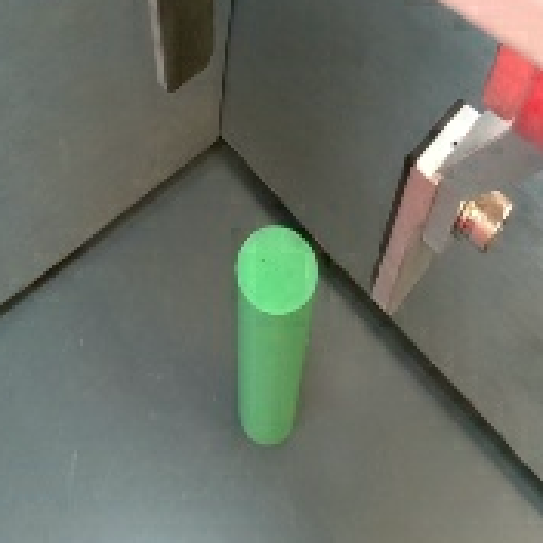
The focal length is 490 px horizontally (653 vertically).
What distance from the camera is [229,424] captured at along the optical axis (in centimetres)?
26.6

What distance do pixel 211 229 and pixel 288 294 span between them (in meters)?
0.151

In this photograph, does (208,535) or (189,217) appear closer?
(208,535)

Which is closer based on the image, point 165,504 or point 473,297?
point 165,504

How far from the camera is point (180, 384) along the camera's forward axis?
27.5cm

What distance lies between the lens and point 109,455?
0.255 m

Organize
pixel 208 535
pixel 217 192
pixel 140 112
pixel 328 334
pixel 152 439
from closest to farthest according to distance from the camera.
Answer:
pixel 208 535 < pixel 152 439 < pixel 328 334 < pixel 140 112 < pixel 217 192

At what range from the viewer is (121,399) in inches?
10.60

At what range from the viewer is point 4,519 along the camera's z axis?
9.31 inches

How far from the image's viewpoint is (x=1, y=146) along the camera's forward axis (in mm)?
277

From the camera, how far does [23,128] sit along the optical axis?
0.283 meters

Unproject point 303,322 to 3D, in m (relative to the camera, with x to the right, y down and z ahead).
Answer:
(0.013, 0.015, 0.194)

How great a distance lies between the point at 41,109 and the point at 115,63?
0.173 feet

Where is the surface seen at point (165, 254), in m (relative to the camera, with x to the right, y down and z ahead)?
(-0.070, -0.008, 0.316)

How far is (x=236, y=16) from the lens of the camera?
351 mm

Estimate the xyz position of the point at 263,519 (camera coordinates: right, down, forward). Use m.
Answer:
(-0.004, 0.094, 0.245)

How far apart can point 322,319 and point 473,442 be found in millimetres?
97

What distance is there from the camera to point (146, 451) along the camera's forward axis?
0.841 ft

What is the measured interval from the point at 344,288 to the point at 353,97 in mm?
91

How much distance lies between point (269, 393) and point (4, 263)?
178 mm

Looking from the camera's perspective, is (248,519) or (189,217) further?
(189,217)

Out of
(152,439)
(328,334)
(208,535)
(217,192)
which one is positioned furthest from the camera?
(217,192)
